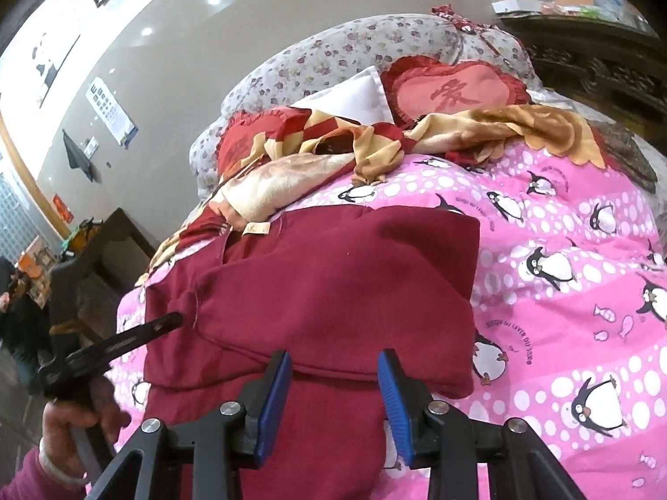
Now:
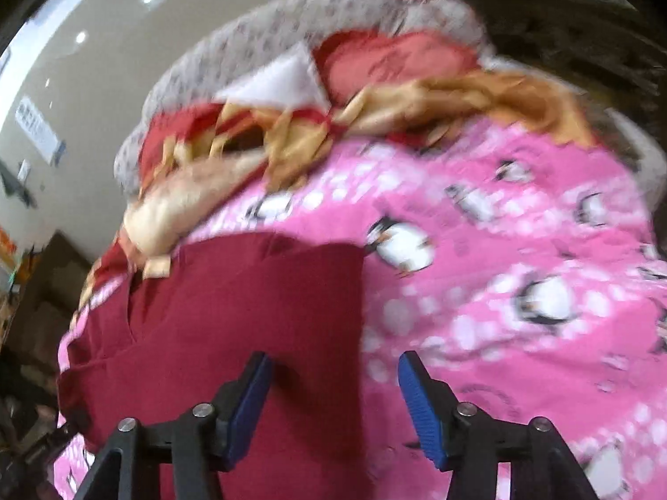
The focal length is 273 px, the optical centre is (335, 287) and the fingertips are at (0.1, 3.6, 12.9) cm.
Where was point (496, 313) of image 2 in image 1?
[515, 270]
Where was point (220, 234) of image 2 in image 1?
[321, 205]
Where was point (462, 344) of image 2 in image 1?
[490, 290]
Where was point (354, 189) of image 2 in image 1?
[422, 185]
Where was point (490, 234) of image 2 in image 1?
[519, 227]
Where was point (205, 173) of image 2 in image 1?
[303, 163]
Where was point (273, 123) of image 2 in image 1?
[360, 133]
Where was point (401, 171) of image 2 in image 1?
[455, 176]
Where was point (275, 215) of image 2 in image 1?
[364, 197]
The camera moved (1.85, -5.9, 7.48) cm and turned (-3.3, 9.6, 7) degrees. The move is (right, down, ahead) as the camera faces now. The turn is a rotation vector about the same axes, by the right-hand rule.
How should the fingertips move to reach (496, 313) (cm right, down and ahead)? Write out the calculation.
Same point in image 1: (515, 270)
Lens distortion: too large to triangulate
Depth ≈ 14.3 cm
Right of the camera ≈ 9.7 cm
Down from the camera ≈ 1.6 cm
Offset = (right, down, depth) − fingertips = (9.7, 1.6, 14.3) − (0.1, 3.6, 12.9) = (9.6, -2.0, 1.4) cm
Between the fingers? no
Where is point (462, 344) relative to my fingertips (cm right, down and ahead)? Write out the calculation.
Same point in image 1: (490, 290)
Lens distortion: too large to triangulate
Depth ≈ 15.3 cm
Right of the camera ≈ 7.8 cm
Down from the camera ≈ 3.5 cm
Offset = (right, down, depth) − fingertips = (7.8, 3.5, 15.3) − (0.1, 3.6, 12.9) = (7.7, -0.1, 2.4) cm
Between the fingers? no
